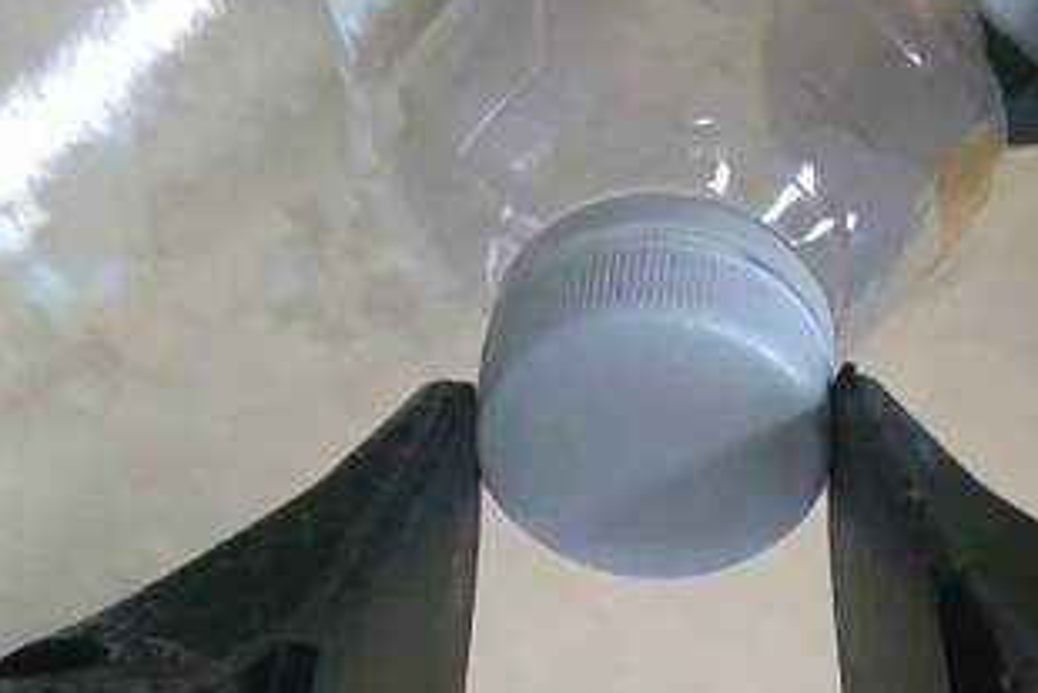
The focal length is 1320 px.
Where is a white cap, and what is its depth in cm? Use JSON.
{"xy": [657, 346], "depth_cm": 13.4}
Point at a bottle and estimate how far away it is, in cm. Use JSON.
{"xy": [694, 112], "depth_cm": 17.9}
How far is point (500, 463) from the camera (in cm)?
14.1
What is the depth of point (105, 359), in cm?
36.5
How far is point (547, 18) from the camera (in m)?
0.185
